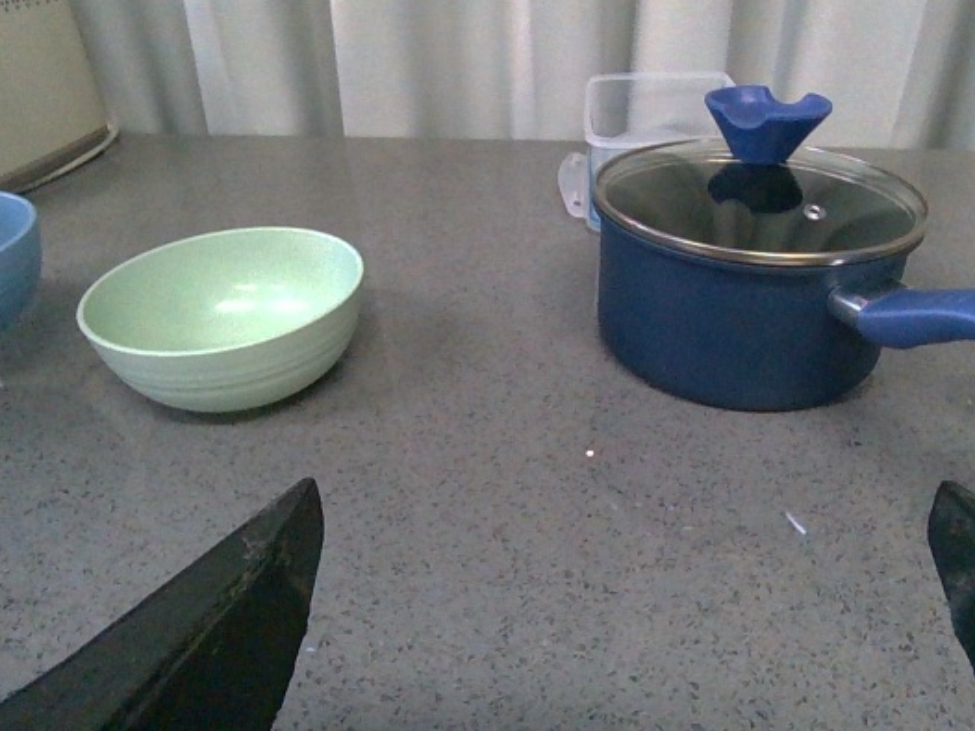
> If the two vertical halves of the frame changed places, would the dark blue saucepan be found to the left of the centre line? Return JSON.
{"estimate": "yes"}
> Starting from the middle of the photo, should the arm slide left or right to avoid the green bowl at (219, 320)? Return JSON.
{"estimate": "right"}
